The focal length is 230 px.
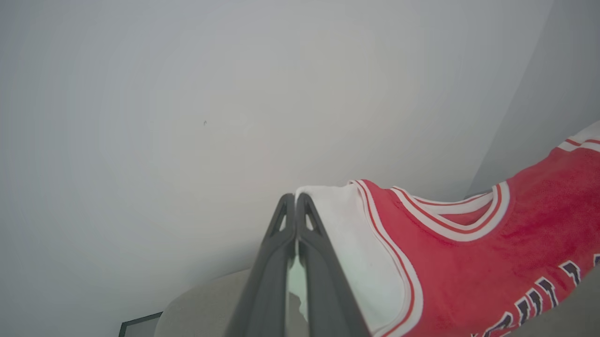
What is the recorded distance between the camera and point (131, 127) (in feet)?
1.344

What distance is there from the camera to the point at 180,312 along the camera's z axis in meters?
0.491

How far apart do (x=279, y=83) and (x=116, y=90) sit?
27.3 cm

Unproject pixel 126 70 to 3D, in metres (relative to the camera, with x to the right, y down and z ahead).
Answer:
(-0.276, -0.172, 0.356)

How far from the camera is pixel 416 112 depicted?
1.827 ft

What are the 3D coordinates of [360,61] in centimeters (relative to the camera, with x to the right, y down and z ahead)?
(11.6, -22.7, 44.4)

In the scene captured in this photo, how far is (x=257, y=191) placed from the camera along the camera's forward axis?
0.576 metres

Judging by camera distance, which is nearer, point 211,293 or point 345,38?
point 345,38

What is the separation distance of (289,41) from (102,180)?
45.6 cm

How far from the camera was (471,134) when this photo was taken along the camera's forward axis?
2.158 ft

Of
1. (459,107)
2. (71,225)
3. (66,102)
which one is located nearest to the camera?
(66,102)

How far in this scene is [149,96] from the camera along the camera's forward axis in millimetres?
388

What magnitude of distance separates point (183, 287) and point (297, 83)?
706 mm

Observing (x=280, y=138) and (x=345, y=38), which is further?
(x=280, y=138)

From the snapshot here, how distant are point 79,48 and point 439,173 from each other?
89.2cm

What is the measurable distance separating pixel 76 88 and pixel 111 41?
0.332 ft

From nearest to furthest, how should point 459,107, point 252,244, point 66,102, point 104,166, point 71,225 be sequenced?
point 66,102 < point 104,166 < point 71,225 < point 459,107 < point 252,244

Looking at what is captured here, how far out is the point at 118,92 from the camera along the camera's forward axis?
37.1cm

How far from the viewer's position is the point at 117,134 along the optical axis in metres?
0.411

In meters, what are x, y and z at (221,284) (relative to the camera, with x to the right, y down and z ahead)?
(-0.184, 0.248, 0.530)

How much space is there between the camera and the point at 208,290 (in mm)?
523

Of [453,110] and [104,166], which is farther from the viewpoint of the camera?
[453,110]

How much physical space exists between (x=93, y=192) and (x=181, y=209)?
173mm
